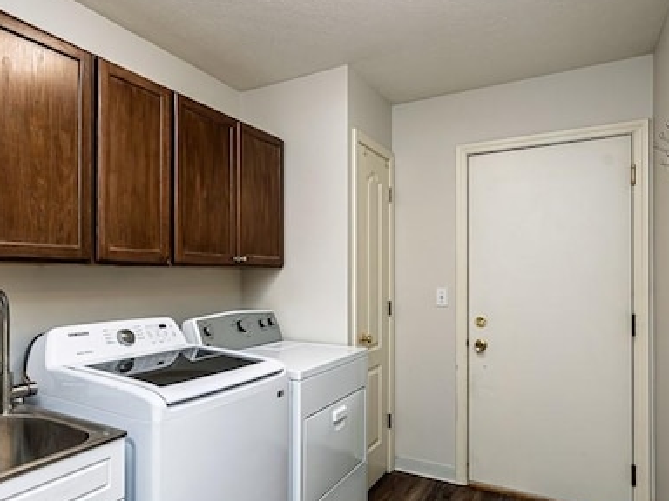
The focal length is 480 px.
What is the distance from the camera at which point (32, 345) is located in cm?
167

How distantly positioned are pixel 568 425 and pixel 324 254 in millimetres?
1646

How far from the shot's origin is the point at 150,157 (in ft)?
6.06

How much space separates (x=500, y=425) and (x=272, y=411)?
1.78 metres

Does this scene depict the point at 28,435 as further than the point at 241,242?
No

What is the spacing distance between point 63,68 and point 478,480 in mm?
3034

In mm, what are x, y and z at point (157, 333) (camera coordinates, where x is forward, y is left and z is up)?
(2011, 780, -365)

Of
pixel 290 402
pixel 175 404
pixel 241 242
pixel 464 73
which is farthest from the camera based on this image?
pixel 464 73

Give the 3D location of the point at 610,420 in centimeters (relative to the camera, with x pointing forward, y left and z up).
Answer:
(274, -144, -91)

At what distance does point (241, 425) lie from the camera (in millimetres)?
1539

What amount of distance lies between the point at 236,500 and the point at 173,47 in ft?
6.84

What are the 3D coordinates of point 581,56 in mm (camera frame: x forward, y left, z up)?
(2744, -1240, 989)

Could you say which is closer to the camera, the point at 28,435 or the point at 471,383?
the point at 28,435

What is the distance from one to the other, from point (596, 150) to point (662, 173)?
46cm

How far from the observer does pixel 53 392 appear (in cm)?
152

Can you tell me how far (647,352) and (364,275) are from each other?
147 centimetres

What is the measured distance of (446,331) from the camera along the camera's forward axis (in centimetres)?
310

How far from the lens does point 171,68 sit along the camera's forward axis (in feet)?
8.00

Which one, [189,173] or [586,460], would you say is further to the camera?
[586,460]

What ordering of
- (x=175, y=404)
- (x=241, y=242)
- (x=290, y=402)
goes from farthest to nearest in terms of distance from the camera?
(x=241, y=242), (x=290, y=402), (x=175, y=404)

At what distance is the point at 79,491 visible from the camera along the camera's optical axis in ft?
3.71

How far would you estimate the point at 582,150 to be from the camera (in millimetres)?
2877

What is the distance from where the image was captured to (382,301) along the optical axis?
3.08m
